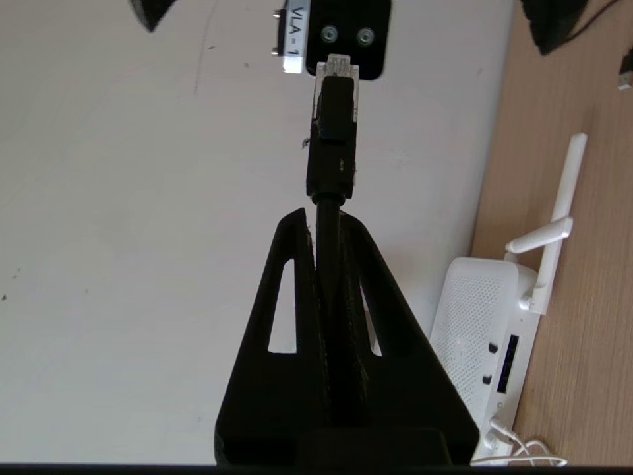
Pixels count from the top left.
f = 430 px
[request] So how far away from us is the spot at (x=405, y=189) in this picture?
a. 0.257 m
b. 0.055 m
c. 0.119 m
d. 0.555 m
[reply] d
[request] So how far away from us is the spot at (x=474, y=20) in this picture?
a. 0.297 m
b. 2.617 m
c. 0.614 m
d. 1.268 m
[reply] c
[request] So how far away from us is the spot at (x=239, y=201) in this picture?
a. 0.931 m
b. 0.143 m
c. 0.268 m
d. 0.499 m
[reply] d
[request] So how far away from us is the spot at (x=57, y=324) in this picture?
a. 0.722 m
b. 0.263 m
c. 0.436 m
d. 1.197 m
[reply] c
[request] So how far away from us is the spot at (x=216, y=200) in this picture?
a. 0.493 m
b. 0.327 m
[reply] a
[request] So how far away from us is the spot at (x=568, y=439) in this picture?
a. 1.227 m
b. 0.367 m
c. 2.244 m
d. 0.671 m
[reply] b
